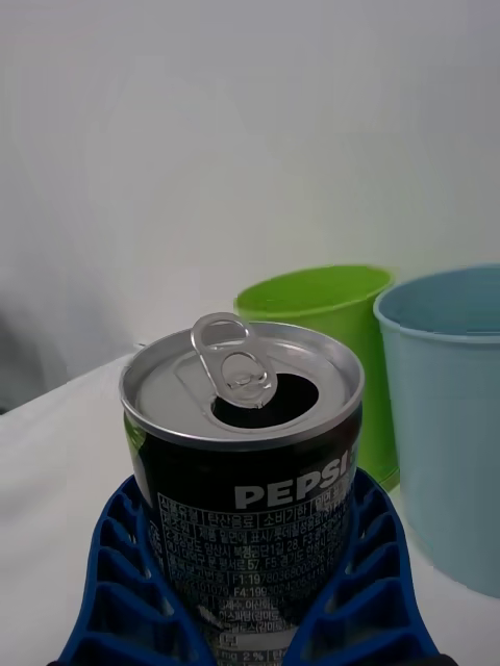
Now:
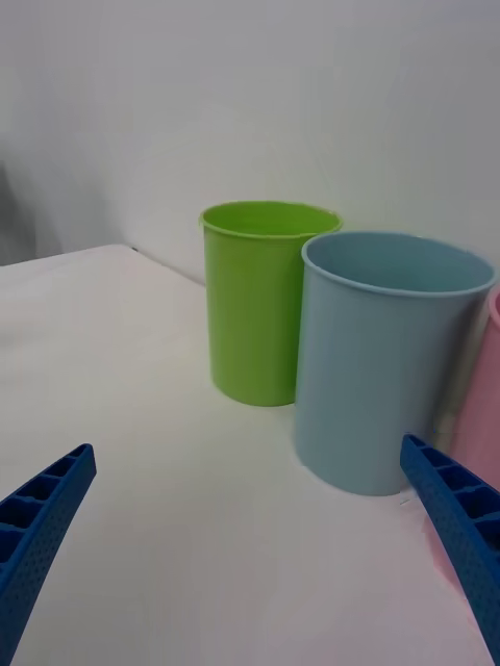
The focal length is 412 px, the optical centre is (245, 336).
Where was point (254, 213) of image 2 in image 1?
[285, 287]
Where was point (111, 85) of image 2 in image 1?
[93, 204]
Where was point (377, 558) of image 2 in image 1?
out of view
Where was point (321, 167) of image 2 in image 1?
[341, 220]
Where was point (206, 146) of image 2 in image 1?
[205, 233]
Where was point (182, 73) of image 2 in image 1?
[164, 171]
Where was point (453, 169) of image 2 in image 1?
out of view
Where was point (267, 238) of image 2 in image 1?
[326, 310]
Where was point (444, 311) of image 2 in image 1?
out of view
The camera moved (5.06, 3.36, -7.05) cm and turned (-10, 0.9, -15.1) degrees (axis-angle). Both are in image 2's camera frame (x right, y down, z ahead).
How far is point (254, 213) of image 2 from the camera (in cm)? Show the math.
Match in image 1: (285, 287)
Lens distortion: small
Corrected for the turn = (285, 287) rotated by (10, -0.9, 15.1) degrees = (301, 225)
Disparity in x = 301 - 254 = 47 px
Pixels from centre = 301 - 245 = 56 px
Depth = (focal length * move right - pixels from centre * move ahead) / disparity = (412 * 5.06 - 56 * (-7.05)) / 47 = (2084.72 - (-394.8)) / 47 = 2479.52 / 47 = 52.8 cm
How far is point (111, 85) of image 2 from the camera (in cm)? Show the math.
Match in image 1: (93, 204)
Lens distortion: small
Corrected for the turn = (93, 204) rotated by (10, -0.9, 15.1) degrees = (126, 78)
Disparity in x = 126 - 111 = 15 px
Pixels from centre = 126 - 245 = -119 px
Depth = (focal length * move right - pixels from centre * move ahead) / disparity = (412 * 5.06 - (-119) * (-7.05)) / 15 = (2084.72 - 838.95) / 15 = 1245.77 / 15 = 83.1 cm
